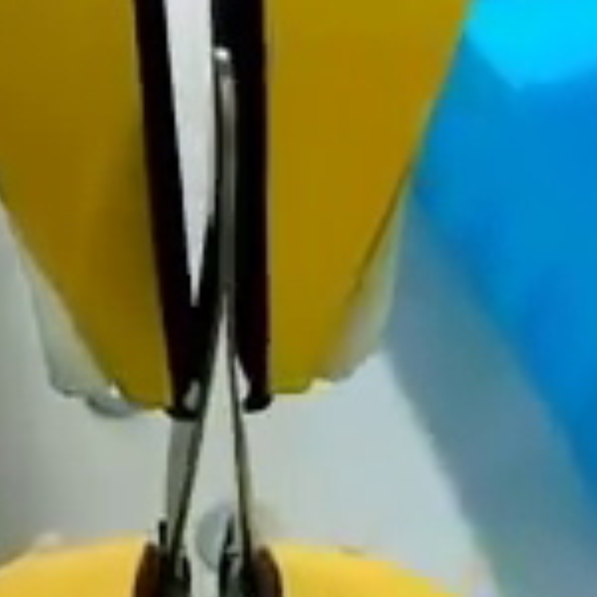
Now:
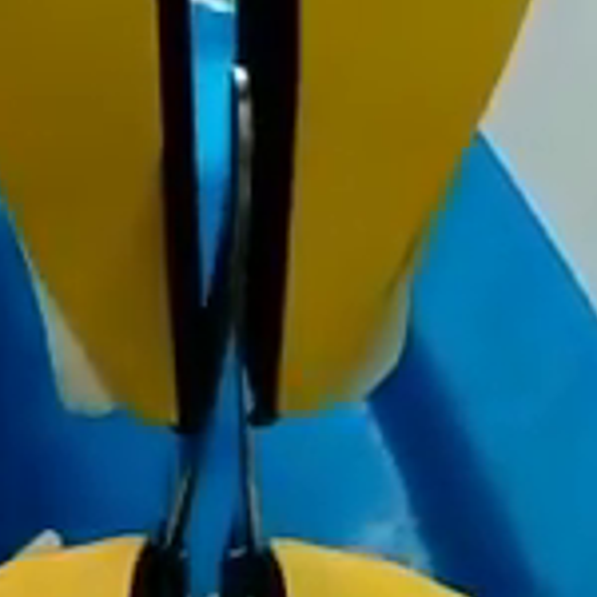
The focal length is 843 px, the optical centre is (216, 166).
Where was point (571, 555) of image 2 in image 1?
out of view
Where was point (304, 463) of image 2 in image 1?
out of view
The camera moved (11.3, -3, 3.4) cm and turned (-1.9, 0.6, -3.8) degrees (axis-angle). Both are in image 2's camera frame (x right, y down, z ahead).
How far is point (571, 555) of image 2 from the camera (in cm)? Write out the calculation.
In image 1: out of view, so can't triangulate
Estimated depth ≈ 12.9 cm
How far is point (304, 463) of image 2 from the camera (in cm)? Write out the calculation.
In image 1: out of view, so can't triangulate
Estimated depth ≈ 16.4 cm
